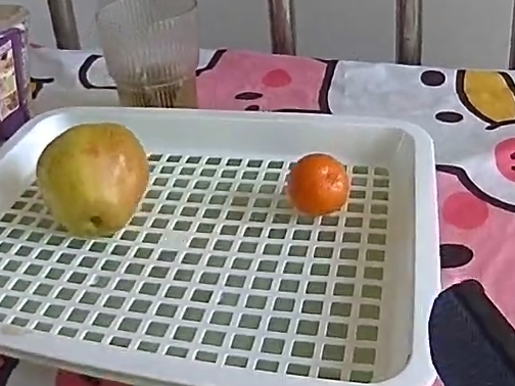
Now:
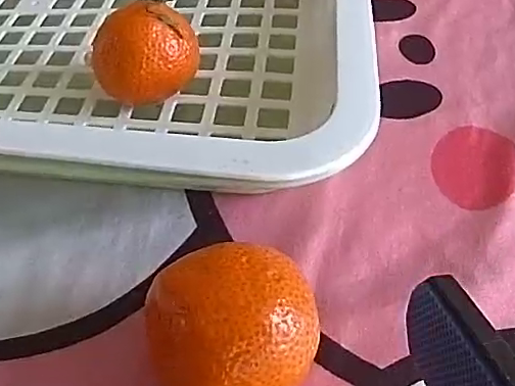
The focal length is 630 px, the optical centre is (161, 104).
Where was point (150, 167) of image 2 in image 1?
out of view
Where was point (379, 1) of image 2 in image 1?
[445, 249]
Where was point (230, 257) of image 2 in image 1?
out of view
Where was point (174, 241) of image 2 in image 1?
out of view
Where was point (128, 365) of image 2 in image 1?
out of view
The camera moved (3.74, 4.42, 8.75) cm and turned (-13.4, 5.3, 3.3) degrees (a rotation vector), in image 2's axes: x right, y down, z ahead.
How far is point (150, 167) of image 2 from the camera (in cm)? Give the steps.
Same point in image 1: out of view, so can't triangulate
Depth ≈ 17.7 cm
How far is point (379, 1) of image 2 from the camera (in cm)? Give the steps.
Same point in image 1: (445, 249)
Lens distortion: too large to triangulate
Depth ≈ 29.1 cm
